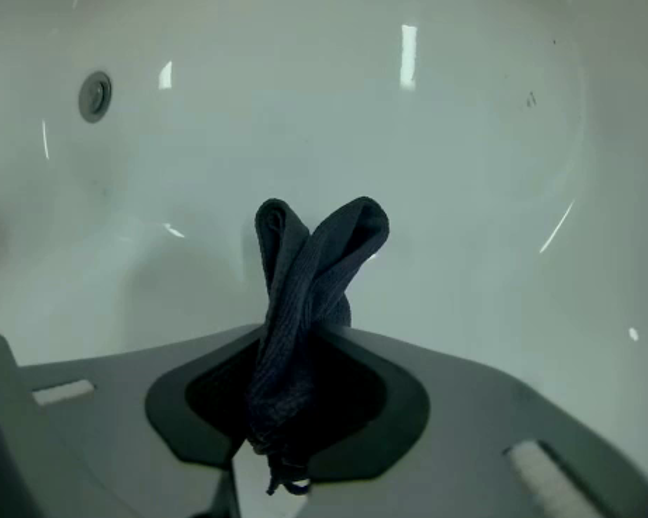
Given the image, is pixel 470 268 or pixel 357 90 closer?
pixel 357 90

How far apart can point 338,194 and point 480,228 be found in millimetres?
146

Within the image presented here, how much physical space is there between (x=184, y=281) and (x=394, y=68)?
0.950ft

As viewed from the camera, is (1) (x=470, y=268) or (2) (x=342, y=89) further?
(1) (x=470, y=268)

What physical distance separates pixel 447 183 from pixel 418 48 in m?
0.129

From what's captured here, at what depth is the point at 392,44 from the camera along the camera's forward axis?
0.130 meters

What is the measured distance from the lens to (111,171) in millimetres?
168

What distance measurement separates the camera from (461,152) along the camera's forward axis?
0.166 m

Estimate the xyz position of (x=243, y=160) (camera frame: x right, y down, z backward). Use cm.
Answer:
(-7.3, -9.0, -17.2)

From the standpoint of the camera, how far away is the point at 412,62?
0.137 metres

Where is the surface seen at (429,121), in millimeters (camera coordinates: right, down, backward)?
(97, -117, -157)

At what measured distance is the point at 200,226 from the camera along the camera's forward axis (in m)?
0.191

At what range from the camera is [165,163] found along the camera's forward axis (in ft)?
0.557

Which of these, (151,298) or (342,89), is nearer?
(342,89)

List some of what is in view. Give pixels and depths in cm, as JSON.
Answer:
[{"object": "bathtub", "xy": [437, 104], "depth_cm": 15.1}]

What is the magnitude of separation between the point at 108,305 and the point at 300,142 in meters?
0.290

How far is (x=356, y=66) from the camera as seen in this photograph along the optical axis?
139mm

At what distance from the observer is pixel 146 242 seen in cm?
19.0
